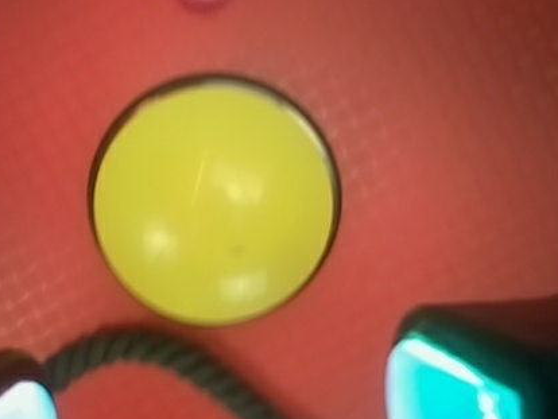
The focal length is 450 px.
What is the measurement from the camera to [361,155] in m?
0.163

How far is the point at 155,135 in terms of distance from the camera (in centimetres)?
12.3

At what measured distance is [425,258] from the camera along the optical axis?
0.170 metres

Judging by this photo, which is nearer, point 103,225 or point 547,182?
point 103,225

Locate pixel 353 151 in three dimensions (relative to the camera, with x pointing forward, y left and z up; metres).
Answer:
(0.163, -0.027, 0.021)

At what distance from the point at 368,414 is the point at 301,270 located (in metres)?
0.081

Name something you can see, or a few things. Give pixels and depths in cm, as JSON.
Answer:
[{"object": "yellow button", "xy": [213, 200], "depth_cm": 12.5}]

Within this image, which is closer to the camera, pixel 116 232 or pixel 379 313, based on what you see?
pixel 116 232

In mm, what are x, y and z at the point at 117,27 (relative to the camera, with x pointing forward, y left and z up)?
(148, 55, 63)

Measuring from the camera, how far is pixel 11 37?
5.65 inches

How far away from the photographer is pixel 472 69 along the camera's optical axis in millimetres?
165

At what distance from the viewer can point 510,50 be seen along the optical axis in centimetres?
16.6

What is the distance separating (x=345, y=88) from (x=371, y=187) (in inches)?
1.44

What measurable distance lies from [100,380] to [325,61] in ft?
0.471

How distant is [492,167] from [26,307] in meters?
0.180

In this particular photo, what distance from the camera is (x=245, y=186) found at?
4.96 inches

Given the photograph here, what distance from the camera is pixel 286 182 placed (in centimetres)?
12.8
